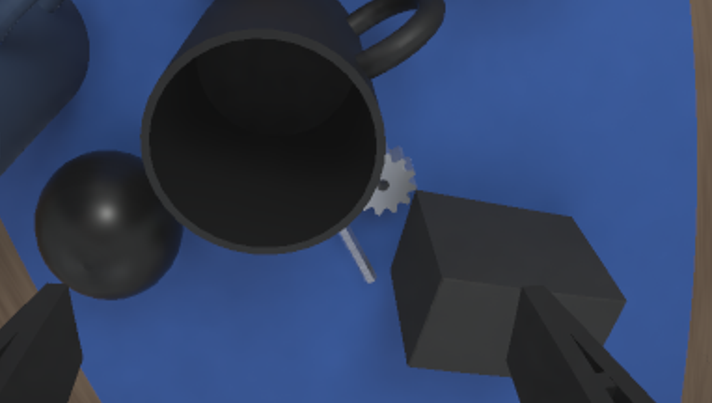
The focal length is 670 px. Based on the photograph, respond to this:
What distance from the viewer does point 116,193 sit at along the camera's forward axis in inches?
10.55

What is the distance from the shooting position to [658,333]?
402 millimetres

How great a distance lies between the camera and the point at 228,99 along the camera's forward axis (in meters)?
0.304

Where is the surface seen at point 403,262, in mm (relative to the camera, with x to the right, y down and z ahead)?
(24, 31, 334)

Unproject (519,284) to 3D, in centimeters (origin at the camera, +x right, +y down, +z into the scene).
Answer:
(6.9, 3.6, 27.7)

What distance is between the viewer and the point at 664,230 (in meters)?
0.363

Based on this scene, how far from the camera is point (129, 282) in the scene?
0.911ft

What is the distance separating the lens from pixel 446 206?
12.91 inches

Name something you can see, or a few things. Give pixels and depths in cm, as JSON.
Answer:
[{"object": "ball", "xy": [105, 226], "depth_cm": 26.3}, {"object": "box", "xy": [481, 278], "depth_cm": 27.5}, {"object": "gear", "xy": [394, 181], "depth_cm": 31.7}, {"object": "mug", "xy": [276, 112], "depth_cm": 30.9}]

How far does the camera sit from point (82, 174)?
0.884 ft

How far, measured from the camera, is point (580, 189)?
13.58 inches
